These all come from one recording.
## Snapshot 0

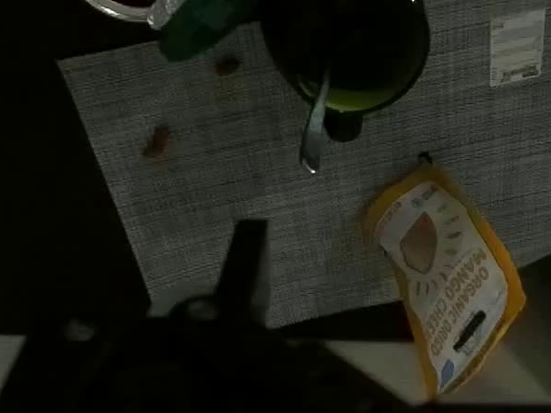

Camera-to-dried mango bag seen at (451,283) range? 52.4 cm
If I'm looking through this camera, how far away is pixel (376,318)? 72.1 cm
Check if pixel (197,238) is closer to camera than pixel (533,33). No
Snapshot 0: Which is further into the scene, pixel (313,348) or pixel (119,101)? Pixel (119,101)
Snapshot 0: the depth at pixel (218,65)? 50.9 cm
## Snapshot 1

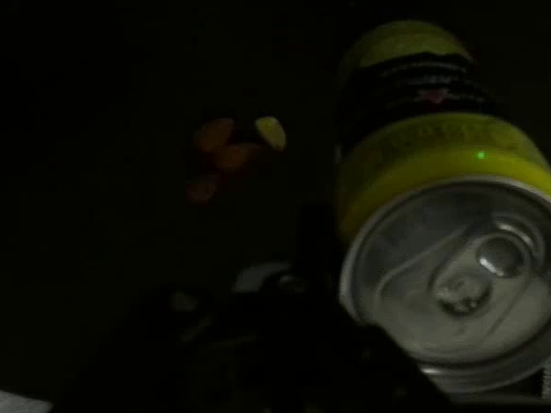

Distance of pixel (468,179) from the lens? 13.4 cm
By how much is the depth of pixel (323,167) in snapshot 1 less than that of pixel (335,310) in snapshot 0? 40.6 cm
